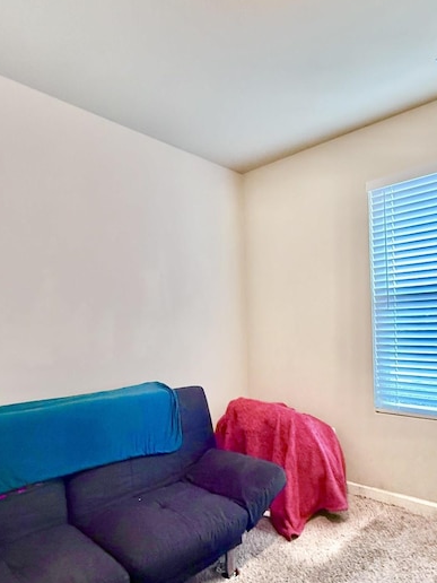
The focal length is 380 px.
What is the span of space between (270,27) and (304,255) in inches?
63.0

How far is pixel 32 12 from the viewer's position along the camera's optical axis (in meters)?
1.88

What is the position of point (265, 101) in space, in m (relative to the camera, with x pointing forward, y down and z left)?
(2.52, -1.18, -0.31)

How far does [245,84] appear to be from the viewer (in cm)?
235

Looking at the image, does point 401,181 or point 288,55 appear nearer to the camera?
point 288,55

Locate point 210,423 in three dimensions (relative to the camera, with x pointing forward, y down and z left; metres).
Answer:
(2.56, 0.92, 0.05)

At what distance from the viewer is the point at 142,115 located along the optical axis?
8.83 feet

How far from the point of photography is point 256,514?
189 centimetres

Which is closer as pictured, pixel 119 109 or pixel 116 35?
pixel 116 35

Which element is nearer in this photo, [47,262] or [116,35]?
[116,35]

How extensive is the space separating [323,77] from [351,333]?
1.68m

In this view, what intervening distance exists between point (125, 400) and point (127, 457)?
31 centimetres

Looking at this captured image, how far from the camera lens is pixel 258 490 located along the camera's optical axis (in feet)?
6.31

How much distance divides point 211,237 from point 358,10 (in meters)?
1.83

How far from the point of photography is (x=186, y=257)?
308 centimetres

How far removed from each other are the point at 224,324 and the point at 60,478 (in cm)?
177

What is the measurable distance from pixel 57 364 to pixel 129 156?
1.49m

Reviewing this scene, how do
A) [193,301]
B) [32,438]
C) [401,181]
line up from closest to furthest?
[32,438] < [401,181] < [193,301]

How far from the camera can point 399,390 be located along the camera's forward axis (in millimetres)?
2518

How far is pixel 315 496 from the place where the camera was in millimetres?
2338

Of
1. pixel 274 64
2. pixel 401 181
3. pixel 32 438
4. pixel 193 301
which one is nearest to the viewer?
pixel 32 438

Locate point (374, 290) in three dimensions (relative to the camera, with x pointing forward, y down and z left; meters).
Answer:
(2.69, 0.01, -1.14)

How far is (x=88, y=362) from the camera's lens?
2.46m
